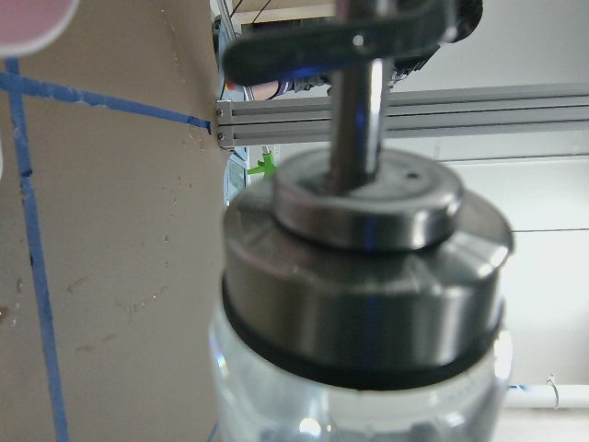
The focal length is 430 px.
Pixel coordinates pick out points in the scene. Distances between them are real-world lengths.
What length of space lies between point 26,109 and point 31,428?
179mm

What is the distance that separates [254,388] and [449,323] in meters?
0.12

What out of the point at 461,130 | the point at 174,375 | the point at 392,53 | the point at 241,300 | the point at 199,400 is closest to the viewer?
the point at 392,53

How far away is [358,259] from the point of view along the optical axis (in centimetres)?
20.2

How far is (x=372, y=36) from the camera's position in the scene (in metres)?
0.17

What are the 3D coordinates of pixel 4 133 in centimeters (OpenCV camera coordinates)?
(-15.4, -4.6, 22.4)

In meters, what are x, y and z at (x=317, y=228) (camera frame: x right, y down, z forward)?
(0.011, 0.004, 0.206)

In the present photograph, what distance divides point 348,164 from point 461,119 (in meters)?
0.42

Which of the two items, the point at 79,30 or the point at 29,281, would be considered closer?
the point at 29,281

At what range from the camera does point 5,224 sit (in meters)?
0.22

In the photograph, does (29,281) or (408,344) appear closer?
(408,344)

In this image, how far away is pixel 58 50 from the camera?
0.27 meters

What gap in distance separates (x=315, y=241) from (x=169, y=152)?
287 millimetres

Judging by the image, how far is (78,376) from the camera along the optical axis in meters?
0.28

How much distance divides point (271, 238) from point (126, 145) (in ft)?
0.65

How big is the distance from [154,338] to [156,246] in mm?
85

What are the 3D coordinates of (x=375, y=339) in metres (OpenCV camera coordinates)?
(0.036, 0.054, 0.193)

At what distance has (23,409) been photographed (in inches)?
9.09

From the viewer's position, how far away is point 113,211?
331 millimetres

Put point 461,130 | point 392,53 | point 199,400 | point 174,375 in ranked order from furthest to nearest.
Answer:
1. point 461,130
2. point 199,400
3. point 174,375
4. point 392,53

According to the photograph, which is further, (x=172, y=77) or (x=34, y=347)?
(x=172, y=77)

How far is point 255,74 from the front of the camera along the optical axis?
0.17 metres

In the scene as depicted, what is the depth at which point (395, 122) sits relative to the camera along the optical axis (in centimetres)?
57.3
